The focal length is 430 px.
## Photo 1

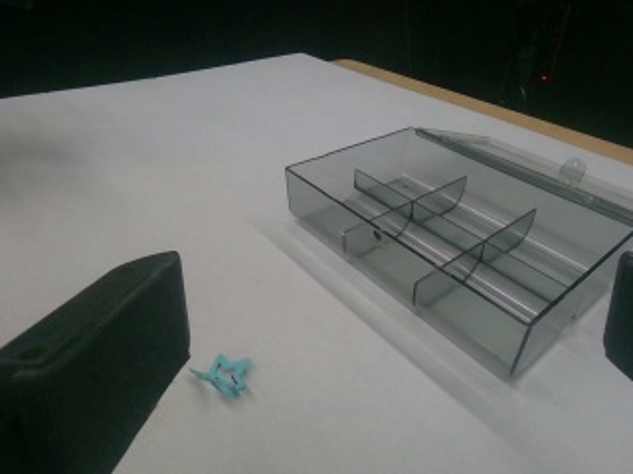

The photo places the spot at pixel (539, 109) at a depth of 1956 millimetres.
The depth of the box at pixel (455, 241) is 282 millimetres.
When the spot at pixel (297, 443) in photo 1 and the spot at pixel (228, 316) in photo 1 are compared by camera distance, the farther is the spot at pixel (228, 316) in photo 1.
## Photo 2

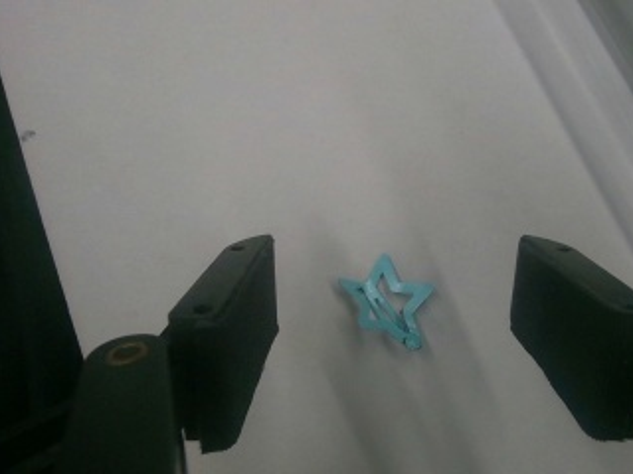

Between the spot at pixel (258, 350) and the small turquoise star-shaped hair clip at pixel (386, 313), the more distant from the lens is the small turquoise star-shaped hair clip at pixel (386, 313).
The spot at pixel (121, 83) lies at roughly 156 millimetres from the camera.
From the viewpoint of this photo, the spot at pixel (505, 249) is 129 millimetres away.
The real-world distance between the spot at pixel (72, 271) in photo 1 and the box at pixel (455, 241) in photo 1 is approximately 242 millimetres.
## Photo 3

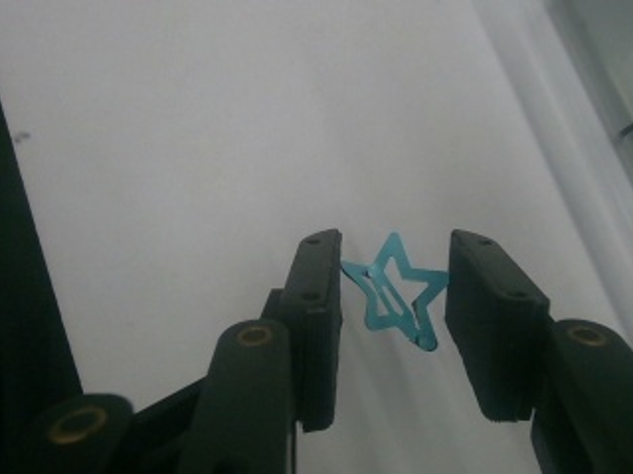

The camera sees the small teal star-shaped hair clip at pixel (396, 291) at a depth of 88 millimetres.
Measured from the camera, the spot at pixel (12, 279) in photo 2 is 146 millimetres away.
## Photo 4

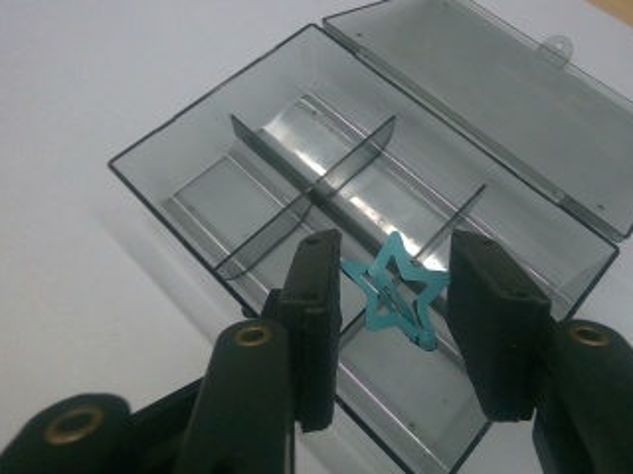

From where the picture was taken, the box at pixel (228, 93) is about 210 millimetres away.
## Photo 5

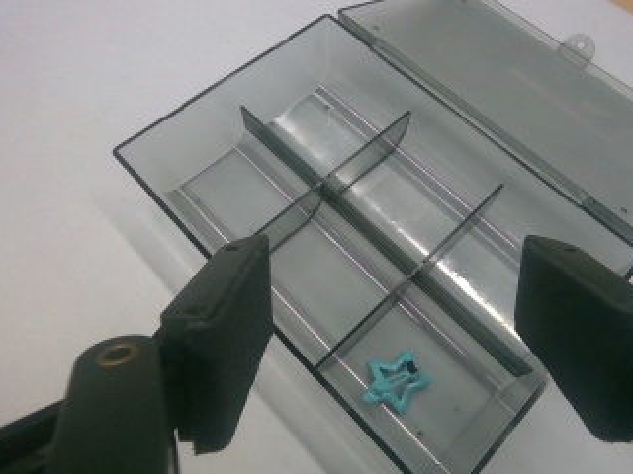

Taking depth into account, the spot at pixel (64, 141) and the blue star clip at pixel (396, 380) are 213 millimetres apart.
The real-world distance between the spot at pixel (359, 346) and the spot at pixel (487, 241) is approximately 82 millimetres.
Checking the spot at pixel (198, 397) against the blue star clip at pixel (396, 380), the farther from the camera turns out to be the blue star clip at pixel (396, 380).
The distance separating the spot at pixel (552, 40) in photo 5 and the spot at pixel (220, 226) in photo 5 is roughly 235 millimetres.
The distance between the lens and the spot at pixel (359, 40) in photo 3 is 157 millimetres.
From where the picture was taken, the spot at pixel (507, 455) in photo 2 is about 118 millimetres away.
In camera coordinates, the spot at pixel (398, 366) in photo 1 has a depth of 208 millimetres.
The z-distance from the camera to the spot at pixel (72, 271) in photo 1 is 271 millimetres.
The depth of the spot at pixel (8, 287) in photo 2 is 146 millimetres.
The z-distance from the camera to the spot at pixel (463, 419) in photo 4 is 181 millimetres.
